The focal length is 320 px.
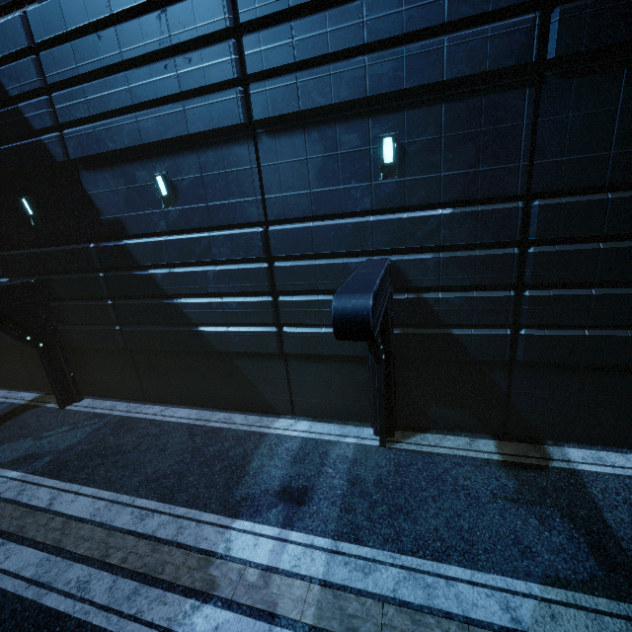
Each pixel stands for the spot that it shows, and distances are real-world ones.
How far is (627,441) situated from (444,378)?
14.2ft

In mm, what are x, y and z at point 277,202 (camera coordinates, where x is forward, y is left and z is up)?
(8133, 978, 2910)

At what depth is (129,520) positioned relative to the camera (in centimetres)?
709

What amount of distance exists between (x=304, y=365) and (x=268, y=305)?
2.12 metres

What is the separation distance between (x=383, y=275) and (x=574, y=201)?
4141 millimetres

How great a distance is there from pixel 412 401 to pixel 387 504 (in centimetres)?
284

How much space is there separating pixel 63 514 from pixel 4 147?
1086cm

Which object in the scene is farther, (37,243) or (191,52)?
(37,243)

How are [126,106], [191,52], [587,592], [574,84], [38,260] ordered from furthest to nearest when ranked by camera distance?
[38,260] → [126,106] → [191,52] → [574,84] → [587,592]

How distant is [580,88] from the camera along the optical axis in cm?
584

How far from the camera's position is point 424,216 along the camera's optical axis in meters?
7.07

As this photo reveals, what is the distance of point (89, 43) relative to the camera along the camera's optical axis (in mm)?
8008

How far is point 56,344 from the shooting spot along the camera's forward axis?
11688 millimetres

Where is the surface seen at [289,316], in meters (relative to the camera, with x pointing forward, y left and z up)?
(8.84, 0.73, -0.01)

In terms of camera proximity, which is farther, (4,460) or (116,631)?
(4,460)

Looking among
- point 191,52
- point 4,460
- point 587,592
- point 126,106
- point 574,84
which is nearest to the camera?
point 587,592

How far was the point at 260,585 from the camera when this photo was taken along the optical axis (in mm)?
5539

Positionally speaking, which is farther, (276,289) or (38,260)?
(38,260)

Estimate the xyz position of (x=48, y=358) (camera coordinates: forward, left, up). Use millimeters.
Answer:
(11617, 9820, -1579)

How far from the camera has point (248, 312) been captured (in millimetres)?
9180

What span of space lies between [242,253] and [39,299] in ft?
27.0

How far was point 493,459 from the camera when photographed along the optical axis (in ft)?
25.3

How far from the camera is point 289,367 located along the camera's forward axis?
9633 mm
